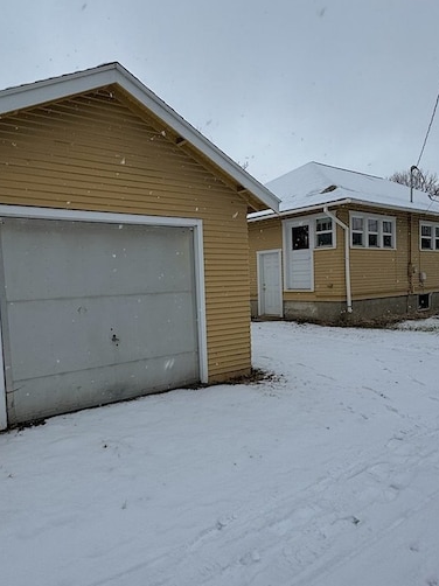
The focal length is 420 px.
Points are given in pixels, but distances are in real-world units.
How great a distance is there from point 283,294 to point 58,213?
10.4 m

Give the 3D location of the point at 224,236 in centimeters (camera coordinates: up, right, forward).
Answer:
(94, 8, 703)

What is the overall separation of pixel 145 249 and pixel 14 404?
268 centimetres

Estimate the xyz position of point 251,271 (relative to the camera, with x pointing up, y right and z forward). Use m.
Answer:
(0.79, 1.15, 15.52)

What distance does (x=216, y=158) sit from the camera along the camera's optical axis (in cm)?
649

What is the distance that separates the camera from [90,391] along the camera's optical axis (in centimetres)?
556

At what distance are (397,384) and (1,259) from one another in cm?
586

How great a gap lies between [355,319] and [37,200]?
10.7 m

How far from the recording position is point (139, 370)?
6.07 metres

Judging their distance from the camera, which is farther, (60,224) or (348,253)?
(348,253)

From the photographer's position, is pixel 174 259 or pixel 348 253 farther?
pixel 348 253

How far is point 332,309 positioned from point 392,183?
8.91m

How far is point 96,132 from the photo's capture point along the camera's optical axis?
5.56 metres

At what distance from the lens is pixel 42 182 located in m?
5.12

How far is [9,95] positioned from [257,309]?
11.8 meters

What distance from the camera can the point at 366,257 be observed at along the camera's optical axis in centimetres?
1381

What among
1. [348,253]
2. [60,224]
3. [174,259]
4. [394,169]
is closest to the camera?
[60,224]

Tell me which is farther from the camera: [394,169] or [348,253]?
[394,169]

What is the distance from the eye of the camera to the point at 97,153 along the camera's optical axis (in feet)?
18.3

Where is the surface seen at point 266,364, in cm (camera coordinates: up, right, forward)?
(-136, 89, 799)

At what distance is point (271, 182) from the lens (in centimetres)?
1669

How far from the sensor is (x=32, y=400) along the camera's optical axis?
5.08 meters

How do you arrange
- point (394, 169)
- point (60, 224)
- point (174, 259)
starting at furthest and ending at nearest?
point (394, 169) → point (174, 259) → point (60, 224)
